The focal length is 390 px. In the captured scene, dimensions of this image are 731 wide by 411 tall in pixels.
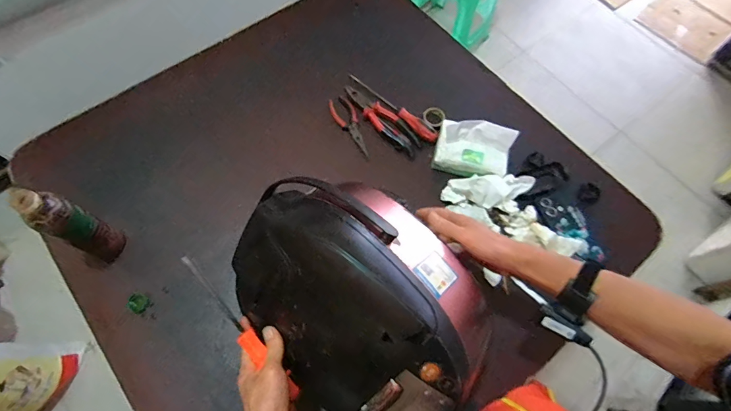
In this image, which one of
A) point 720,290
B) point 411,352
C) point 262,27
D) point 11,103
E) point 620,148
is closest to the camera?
point 411,352

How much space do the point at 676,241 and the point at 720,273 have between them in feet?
1.25

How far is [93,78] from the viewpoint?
3.911 feet

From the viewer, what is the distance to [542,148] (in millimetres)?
876

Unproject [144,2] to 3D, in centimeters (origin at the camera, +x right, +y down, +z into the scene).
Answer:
(-69.6, -63.8, 123.3)

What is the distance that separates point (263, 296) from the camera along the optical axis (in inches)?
19.53

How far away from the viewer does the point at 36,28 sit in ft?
3.46

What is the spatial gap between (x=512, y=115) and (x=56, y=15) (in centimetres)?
124.5

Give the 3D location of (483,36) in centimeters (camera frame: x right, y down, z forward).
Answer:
(54.3, -78.0, 180.8)

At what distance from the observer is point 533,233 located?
28.93 inches

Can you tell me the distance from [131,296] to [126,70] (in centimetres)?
90.3

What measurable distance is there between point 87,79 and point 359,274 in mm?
1213

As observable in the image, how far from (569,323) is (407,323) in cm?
22.8

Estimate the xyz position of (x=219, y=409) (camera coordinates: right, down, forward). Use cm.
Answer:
(-23.4, 32.6, 62.7)

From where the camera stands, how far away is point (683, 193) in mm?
1748

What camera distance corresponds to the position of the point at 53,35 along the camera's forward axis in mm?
1088

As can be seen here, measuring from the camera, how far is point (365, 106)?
2.742ft

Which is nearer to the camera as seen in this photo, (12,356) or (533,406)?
(533,406)

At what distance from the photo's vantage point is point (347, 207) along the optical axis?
48.2 centimetres

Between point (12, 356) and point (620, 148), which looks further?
point (620, 148)

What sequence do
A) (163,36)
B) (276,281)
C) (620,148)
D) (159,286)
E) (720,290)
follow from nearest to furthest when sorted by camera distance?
1. (276,281)
2. (159,286)
3. (163,36)
4. (720,290)
5. (620,148)

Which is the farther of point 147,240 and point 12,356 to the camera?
point 12,356

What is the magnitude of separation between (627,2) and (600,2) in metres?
0.16
